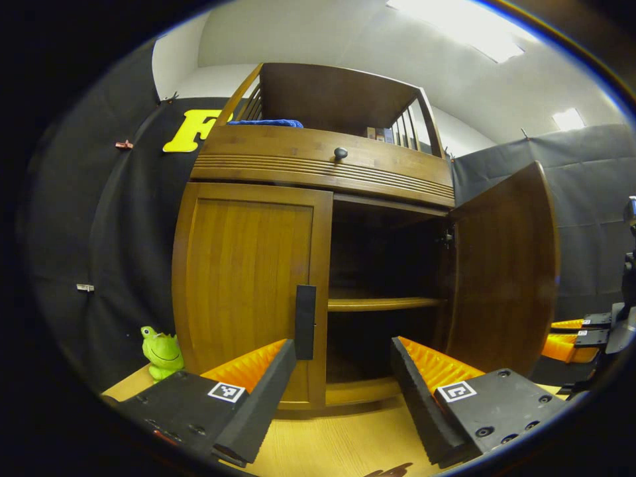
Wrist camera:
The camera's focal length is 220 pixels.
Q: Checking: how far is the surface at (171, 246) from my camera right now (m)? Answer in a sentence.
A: Relative to the camera, the surface at (171, 246) sits at a depth of 0.695 meters.
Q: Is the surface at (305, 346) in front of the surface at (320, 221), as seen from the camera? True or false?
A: true
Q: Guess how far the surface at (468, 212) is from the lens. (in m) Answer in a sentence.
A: In this image, the depth of the surface at (468, 212) is roughly 0.354 meters.
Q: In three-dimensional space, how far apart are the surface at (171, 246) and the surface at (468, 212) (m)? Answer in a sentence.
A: Measured point to point, the surface at (171, 246) and the surface at (468, 212) are 0.961 meters apart.
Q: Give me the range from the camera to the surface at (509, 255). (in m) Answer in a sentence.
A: From the look of it, the surface at (509, 255) is 0.245 meters from the camera.
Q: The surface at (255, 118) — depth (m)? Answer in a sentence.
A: The distance from the camera to the surface at (255, 118) is 0.670 meters.
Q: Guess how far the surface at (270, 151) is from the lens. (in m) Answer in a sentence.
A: Looking through the camera, the surface at (270, 151) is about 0.374 meters away.
